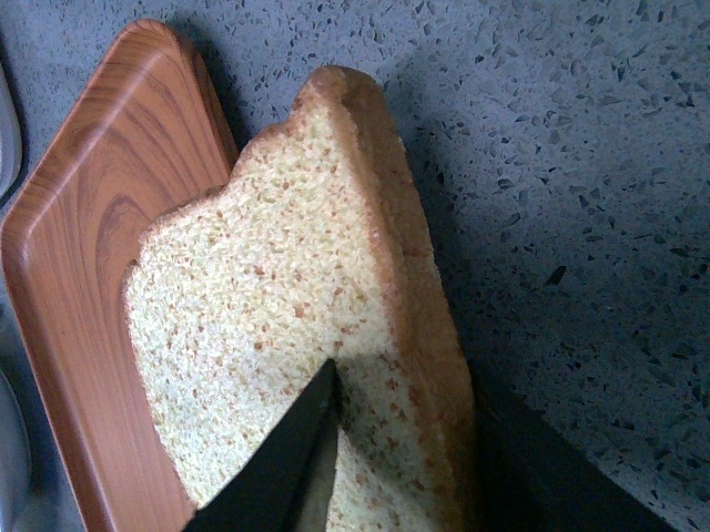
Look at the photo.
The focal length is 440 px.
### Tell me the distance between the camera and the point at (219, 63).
15.1 centimetres

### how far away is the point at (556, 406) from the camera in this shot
10.4 centimetres

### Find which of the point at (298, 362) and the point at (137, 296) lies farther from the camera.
the point at (137, 296)

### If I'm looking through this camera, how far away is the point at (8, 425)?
30.6 centimetres

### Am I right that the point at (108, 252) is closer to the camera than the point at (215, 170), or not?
no

